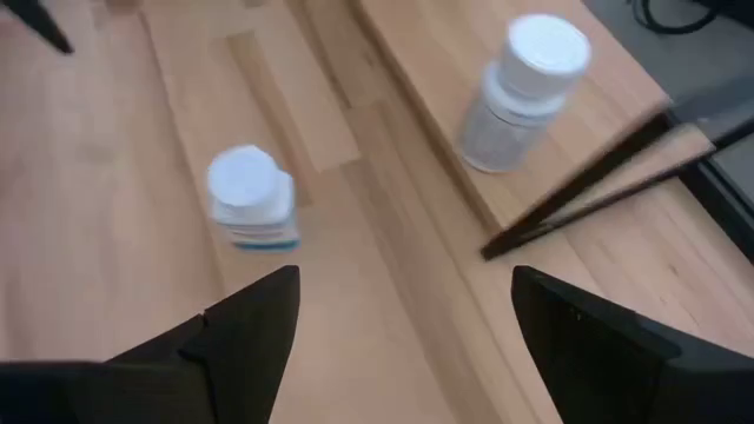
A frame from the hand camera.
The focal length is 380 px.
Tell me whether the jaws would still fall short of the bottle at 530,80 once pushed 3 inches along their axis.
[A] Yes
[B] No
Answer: A
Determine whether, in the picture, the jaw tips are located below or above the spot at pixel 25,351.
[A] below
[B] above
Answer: B
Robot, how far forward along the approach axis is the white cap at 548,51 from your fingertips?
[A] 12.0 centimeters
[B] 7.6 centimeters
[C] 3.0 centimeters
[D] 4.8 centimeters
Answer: A
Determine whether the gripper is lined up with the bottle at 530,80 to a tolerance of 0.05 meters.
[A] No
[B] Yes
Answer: A
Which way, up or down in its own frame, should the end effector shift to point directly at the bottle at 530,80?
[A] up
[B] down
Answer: A
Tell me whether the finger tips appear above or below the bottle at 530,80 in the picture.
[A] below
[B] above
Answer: A
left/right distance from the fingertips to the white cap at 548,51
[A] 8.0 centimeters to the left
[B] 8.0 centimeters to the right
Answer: B
